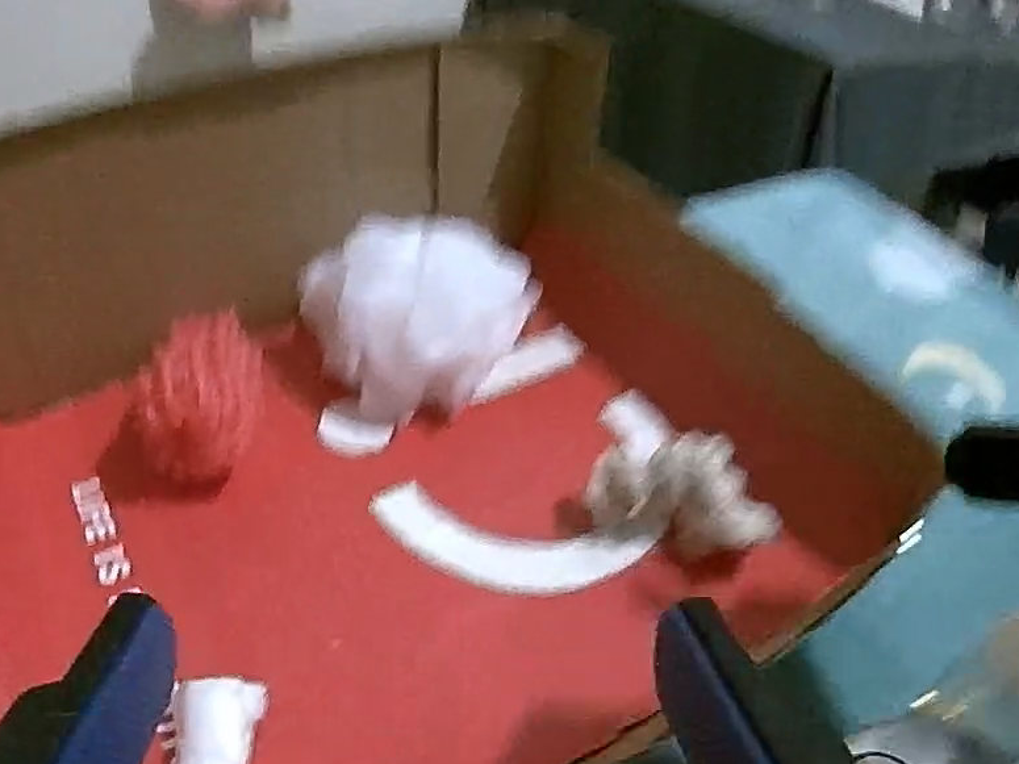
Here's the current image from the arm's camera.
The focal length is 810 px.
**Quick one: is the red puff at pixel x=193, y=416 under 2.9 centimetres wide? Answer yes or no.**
no

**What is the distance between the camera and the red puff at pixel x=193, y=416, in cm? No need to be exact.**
29 centimetres

